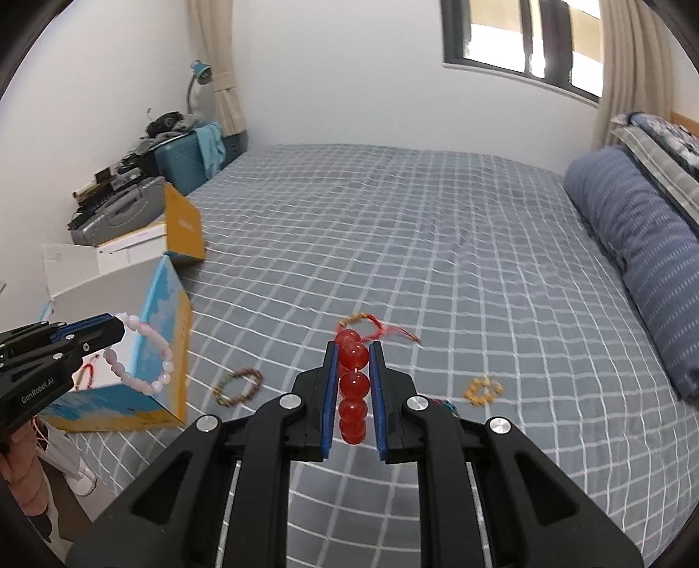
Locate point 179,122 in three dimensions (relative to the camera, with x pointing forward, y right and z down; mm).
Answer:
(852, -802, -733)

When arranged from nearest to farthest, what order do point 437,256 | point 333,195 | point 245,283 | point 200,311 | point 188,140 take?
point 200,311
point 245,283
point 437,256
point 333,195
point 188,140

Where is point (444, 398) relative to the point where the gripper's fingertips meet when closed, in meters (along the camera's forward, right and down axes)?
(0.158, 0.104, 0.099)

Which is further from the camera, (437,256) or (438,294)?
(437,256)

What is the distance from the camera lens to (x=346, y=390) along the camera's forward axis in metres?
0.115

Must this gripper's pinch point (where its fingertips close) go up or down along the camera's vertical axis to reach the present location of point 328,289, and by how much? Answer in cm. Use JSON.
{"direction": "up", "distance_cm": 2.8}

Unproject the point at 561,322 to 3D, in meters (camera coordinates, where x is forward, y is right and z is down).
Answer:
(0.362, 0.353, 0.066)

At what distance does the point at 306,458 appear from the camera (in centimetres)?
6.3

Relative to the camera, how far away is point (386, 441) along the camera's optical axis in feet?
0.213

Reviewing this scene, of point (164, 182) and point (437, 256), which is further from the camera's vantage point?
point (164, 182)

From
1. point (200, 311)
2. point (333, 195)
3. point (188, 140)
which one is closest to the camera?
point (200, 311)

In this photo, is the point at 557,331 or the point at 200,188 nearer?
the point at 557,331

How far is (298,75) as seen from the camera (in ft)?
3.026

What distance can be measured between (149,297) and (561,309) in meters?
0.651

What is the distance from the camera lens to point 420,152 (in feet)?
3.200

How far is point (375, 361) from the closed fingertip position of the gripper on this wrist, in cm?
2.5

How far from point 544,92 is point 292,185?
1.077 m

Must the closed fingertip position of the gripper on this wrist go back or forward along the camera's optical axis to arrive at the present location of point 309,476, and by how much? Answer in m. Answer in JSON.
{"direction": "forward", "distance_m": 0.095}

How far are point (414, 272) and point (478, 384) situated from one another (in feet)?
0.811

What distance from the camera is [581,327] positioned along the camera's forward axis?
1.128 feet

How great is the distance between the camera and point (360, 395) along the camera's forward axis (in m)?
0.116

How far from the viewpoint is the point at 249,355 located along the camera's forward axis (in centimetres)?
34.4

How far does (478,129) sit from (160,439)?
1.283m

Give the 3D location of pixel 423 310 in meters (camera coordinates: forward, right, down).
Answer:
(0.408, 0.105, 0.041)

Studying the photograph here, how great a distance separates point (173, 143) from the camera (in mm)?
820

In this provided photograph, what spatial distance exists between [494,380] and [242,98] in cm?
150.2

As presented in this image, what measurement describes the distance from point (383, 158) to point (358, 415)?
1003 millimetres
